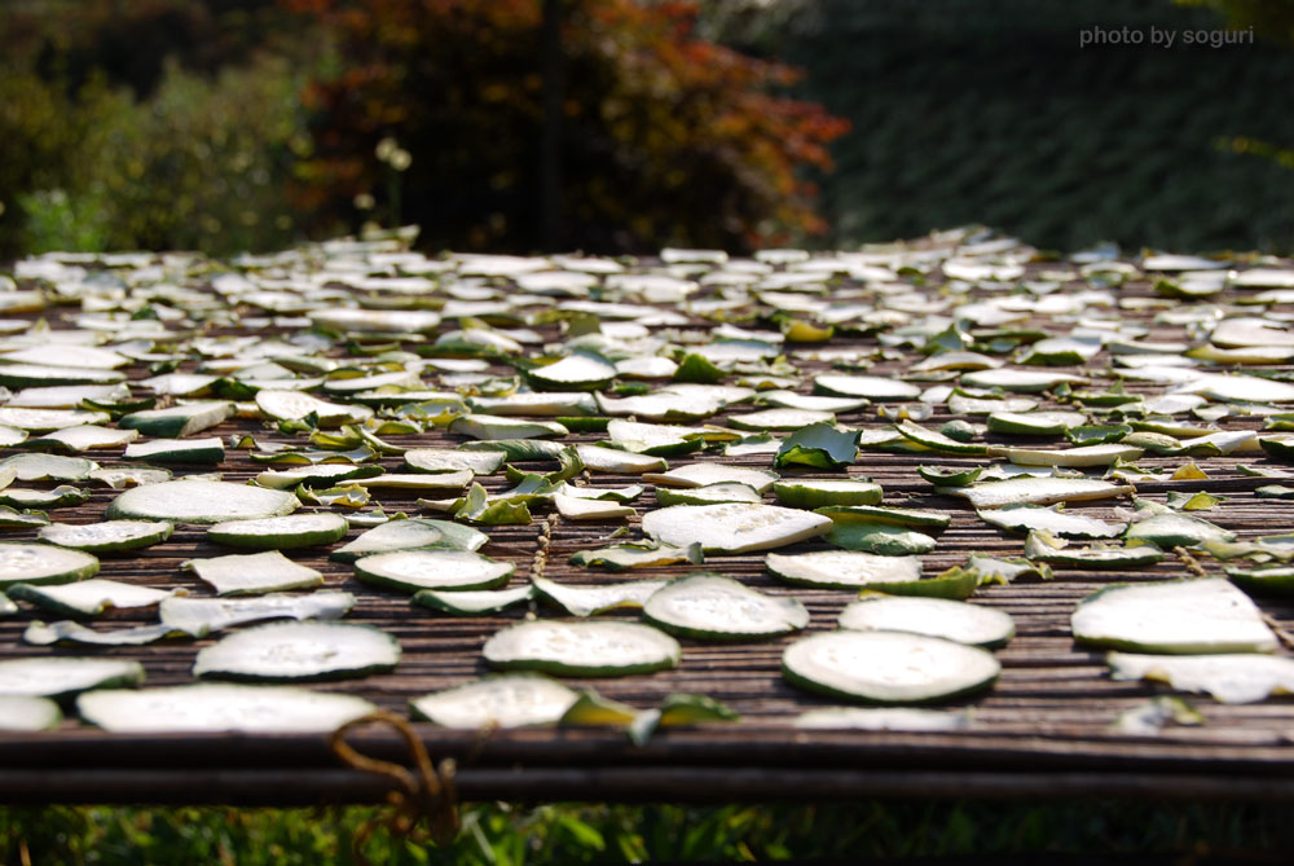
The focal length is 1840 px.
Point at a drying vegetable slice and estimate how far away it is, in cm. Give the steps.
Location: (221, 708)
Opposite edges: (76, 708), (374, 708)
Apparent size = 374 − 76 = 298 px
Actual size ≈ 9.2 cm
Distance = focal length × actual size / apparent size = 1840 × 9.2 / 298 = 56.8 cm
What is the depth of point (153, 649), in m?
0.622
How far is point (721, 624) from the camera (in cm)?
63.8
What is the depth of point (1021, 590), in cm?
67.7
